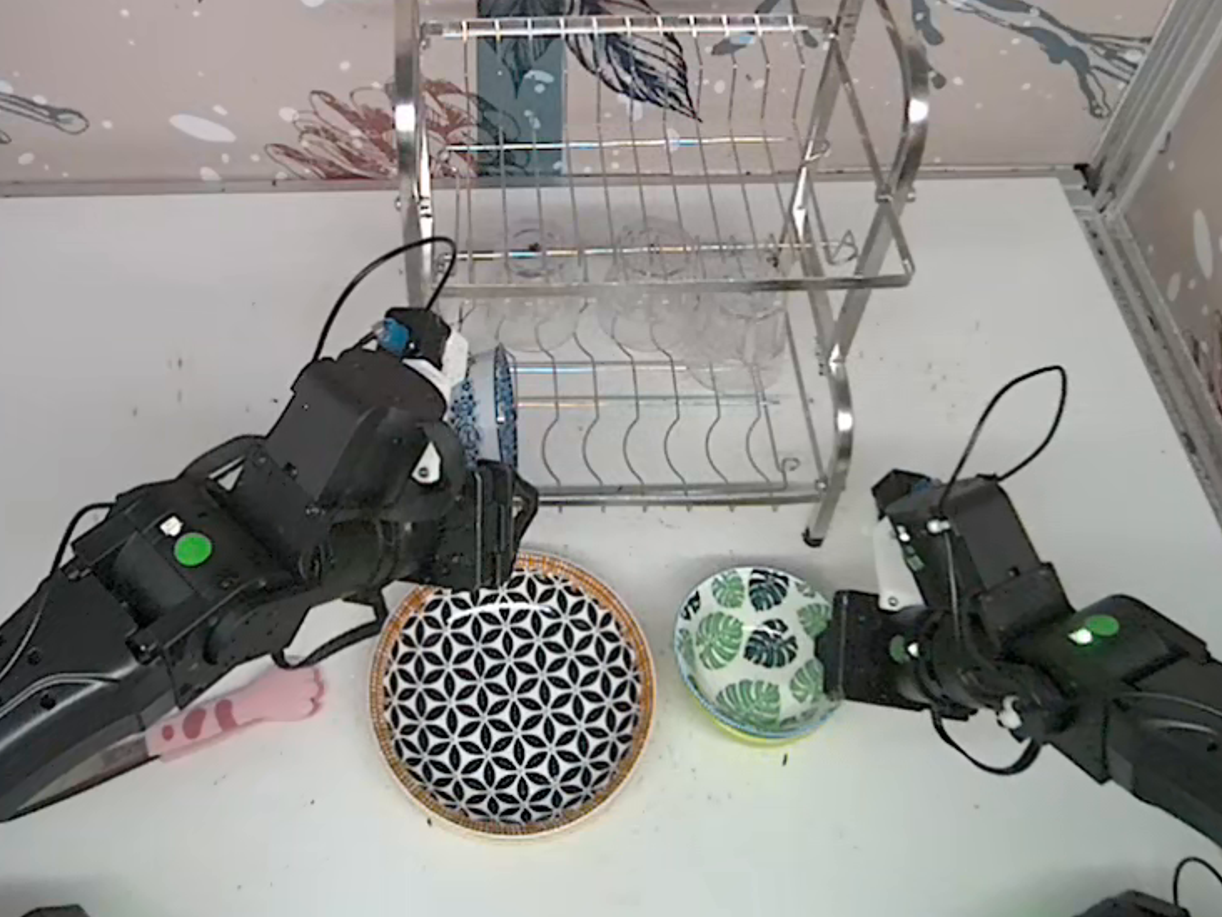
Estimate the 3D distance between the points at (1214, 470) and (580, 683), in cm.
61.0
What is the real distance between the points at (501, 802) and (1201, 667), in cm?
44.3
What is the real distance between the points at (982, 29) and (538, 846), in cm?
83.3
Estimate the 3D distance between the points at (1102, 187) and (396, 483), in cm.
100.7
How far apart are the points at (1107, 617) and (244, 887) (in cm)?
56.5
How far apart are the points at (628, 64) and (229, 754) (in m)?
0.72
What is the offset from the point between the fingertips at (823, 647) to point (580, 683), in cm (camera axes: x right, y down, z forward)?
-17.0, 3.3, 2.0
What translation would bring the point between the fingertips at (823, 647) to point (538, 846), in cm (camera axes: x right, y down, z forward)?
-20.4, 11.6, -5.3
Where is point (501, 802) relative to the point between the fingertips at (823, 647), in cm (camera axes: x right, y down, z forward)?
-22.8, 9.6, -3.1
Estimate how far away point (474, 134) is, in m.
1.24
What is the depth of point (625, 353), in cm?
103.6
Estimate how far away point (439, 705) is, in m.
0.88
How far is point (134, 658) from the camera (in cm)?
47.4
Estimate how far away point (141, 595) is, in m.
0.50
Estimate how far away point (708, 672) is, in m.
0.86
